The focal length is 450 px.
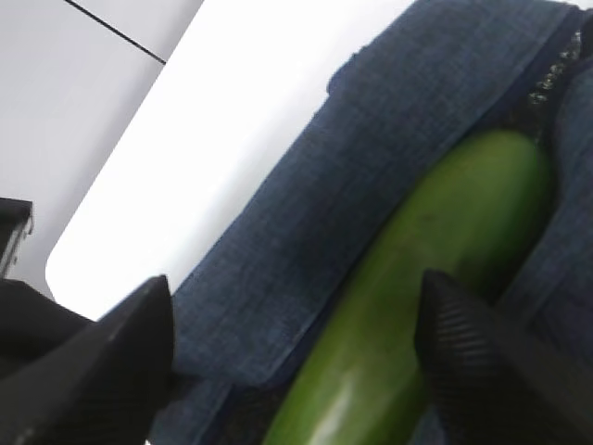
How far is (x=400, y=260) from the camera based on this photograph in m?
0.12

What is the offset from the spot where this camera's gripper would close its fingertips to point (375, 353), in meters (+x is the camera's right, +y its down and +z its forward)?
(0.022, 0.014, -0.001)

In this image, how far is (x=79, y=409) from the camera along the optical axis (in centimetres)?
7.0

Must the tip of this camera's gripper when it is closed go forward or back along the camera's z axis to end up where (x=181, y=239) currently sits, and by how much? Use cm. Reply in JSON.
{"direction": "forward", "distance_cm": 37.0}

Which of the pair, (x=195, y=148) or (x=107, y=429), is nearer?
(x=107, y=429)

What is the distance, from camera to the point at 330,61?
43.0 centimetres

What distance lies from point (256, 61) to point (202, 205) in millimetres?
163

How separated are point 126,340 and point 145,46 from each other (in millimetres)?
599

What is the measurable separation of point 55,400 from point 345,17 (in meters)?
0.43

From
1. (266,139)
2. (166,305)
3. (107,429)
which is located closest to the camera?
(107,429)

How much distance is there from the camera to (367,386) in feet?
0.39

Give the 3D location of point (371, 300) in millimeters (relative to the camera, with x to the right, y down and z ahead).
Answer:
(20, 26, 124)

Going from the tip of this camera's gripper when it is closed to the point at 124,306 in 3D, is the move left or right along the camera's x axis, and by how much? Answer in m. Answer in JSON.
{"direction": "left", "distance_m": 0.036}

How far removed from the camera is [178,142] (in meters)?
0.53

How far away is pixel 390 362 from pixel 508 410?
0.05m

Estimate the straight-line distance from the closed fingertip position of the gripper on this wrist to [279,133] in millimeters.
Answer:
336

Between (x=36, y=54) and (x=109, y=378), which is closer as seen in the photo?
(x=109, y=378)

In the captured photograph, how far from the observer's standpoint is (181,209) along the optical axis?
50.2 cm

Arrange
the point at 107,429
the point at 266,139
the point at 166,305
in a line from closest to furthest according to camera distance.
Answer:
the point at 107,429, the point at 166,305, the point at 266,139

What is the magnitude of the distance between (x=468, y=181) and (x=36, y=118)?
2.142ft

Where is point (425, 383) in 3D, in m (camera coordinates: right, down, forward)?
(0.033, 0.046, 0.119)

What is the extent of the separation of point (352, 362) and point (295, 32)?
0.40 meters

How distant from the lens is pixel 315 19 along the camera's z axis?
0.45 meters

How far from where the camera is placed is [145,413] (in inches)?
3.99

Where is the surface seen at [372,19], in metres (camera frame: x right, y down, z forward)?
(0.067, -0.169, 0.413)

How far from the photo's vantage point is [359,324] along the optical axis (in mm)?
124

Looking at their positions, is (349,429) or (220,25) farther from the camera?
(220,25)
